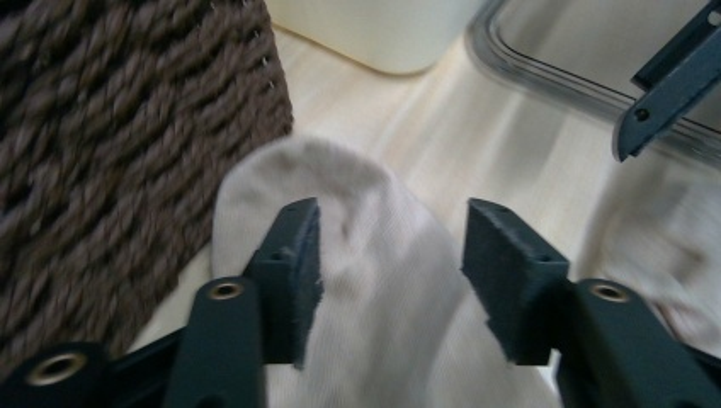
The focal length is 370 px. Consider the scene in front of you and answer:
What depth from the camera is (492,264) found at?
8.2 centimetres

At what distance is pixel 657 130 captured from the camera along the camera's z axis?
3.64 inches

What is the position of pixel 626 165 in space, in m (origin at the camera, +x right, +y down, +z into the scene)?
(0.110, -0.016, 0.151)

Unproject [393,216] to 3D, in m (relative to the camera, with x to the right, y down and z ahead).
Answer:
(0.012, 0.005, 0.137)

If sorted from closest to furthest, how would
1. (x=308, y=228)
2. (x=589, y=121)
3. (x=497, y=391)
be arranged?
1. (x=308, y=228)
2. (x=497, y=391)
3. (x=589, y=121)

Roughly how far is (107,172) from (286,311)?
2.38 inches

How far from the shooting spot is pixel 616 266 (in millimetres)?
133

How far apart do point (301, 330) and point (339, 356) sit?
0.056m

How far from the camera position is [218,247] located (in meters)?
0.127

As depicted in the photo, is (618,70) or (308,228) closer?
(308,228)

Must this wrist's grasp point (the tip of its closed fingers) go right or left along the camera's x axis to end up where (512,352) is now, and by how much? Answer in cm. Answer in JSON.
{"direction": "right", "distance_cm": 2.0}

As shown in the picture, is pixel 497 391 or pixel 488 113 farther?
pixel 488 113

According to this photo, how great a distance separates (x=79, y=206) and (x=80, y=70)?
3.3 centimetres

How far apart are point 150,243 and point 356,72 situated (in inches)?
4.65

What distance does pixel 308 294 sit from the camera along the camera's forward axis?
79mm

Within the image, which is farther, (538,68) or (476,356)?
(538,68)

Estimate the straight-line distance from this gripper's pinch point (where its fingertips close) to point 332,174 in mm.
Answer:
28

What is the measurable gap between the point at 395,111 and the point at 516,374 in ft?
0.373

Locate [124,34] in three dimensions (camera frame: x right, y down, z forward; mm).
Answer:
(-50, -36, 78)

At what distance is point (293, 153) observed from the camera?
120 millimetres

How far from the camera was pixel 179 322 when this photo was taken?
0.127 meters

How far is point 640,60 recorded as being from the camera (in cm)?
17.6

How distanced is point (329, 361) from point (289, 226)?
62 millimetres

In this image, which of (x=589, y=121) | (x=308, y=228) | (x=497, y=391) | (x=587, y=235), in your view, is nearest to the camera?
(x=308, y=228)

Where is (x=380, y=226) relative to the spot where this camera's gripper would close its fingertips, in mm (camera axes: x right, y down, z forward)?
(-2, 1, 24)

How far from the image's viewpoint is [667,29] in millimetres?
184

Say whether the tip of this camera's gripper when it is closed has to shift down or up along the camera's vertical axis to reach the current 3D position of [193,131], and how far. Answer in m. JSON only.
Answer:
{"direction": "up", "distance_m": 0.029}
